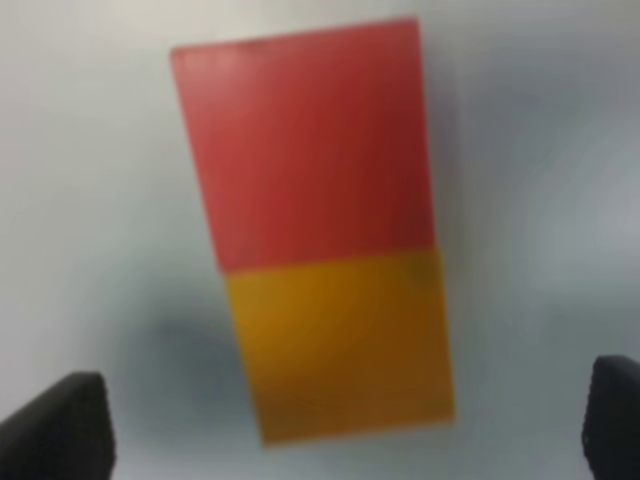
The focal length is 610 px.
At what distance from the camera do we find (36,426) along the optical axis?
0.09 m

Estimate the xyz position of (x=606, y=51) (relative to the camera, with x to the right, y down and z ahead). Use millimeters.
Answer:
(73, -48, 157)

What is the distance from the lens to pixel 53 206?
0.529ft

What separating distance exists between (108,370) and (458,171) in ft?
0.37

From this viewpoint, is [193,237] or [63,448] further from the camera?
[193,237]

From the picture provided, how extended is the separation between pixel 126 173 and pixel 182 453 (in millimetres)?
86

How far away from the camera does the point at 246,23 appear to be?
0.15m

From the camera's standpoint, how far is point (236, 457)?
186mm

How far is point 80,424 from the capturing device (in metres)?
0.11

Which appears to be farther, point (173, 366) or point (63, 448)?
point (173, 366)

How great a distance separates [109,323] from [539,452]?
135 millimetres

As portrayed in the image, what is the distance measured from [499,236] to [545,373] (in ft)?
0.15

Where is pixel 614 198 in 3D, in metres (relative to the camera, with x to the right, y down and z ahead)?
(0.081, -0.012, 0.170)

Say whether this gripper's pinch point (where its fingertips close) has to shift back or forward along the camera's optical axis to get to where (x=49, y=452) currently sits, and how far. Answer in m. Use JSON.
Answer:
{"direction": "back", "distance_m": 0.024}

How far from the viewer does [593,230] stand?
0.17m

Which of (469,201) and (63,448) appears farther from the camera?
(469,201)

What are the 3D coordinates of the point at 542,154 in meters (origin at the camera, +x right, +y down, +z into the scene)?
(0.059, -0.023, 0.165)

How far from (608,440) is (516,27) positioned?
100mm

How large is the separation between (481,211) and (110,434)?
10.9 cm

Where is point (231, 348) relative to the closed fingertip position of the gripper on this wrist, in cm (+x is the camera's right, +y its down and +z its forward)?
(-2.9, 0.1, 5.6)

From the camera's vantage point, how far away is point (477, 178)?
0.545ft

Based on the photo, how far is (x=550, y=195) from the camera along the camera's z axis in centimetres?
16.9

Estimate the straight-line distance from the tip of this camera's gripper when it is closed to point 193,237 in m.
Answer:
0.07

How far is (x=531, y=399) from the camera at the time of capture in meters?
0.18

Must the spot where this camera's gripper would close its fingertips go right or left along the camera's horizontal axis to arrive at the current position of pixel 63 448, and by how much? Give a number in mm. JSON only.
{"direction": "left", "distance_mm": 45}
